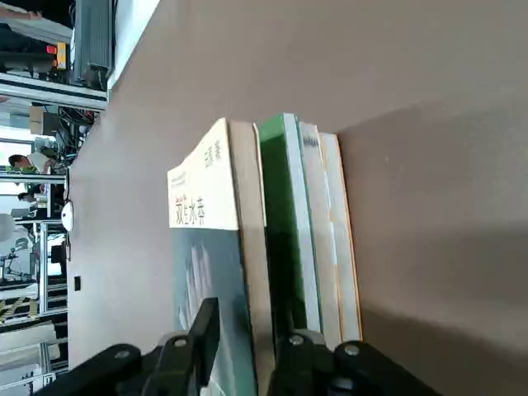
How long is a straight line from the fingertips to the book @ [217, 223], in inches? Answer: roughly 1.8in
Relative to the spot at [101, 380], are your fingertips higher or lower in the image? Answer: higher
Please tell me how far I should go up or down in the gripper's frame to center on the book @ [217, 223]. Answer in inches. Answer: up: 1.6in
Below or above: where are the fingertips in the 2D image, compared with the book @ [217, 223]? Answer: below
